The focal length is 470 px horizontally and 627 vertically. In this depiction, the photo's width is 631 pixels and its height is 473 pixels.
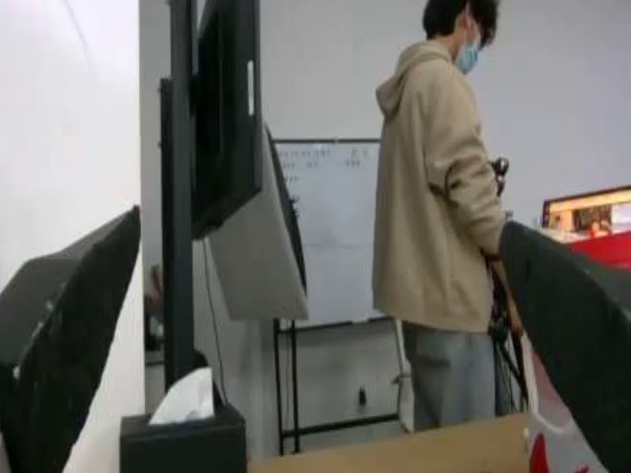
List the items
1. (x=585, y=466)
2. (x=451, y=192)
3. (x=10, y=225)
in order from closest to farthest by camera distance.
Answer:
(x=585, y=466)
(x=10, y=225)
(x=451, y=192)

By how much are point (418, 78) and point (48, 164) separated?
1.105 metres

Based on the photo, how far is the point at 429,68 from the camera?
1.528 metres

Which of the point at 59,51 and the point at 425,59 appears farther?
the point at 425,59

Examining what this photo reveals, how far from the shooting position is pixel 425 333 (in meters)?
1.678

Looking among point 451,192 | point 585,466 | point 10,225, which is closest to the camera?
point 585,466

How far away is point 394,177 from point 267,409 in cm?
222.2

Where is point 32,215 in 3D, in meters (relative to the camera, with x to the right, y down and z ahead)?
(-0.543, -0.031, 0.857)

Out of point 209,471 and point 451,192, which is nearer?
point 209,471

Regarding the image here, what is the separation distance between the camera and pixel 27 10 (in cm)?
85.8

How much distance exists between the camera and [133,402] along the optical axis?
0.899 meters

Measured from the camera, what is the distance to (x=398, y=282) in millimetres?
1648

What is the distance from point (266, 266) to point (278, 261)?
0.073m

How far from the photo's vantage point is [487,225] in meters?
1.502

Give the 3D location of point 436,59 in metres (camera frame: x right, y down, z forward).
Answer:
(0.395, -0.439, 1.570)

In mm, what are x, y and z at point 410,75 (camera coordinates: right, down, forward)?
(309, -397, 1559)

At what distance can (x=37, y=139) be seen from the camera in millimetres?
864

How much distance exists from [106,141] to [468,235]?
112.9cm

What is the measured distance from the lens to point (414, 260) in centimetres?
161.3

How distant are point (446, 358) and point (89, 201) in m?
1.221

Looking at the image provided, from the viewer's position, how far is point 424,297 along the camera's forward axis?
1.608 meters

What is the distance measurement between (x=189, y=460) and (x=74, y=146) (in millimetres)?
505
